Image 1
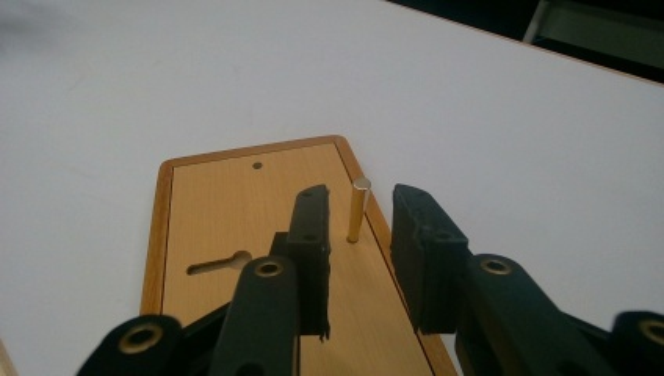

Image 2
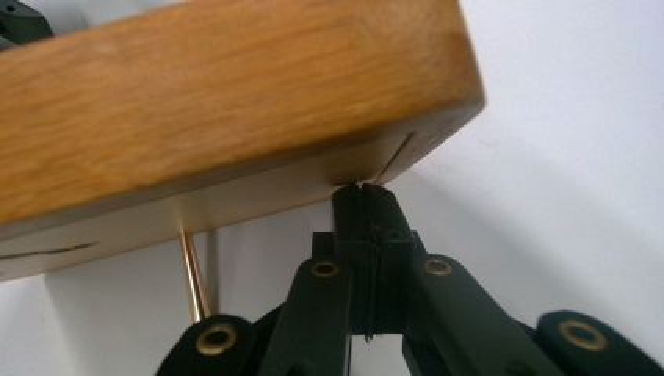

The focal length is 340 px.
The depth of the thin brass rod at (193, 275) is 148 mm.
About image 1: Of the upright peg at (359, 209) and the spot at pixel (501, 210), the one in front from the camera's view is the upright peg at (359, 209).
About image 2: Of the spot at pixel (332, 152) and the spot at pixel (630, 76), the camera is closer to the spot at pixel (332, 152).
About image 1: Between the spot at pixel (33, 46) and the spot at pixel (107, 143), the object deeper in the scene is the spot at pixel (33, 46).
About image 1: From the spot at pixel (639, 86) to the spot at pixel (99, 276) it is 511 mm.
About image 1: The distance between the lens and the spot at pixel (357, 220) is 161 mm.
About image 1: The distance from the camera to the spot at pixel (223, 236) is 179 mm.
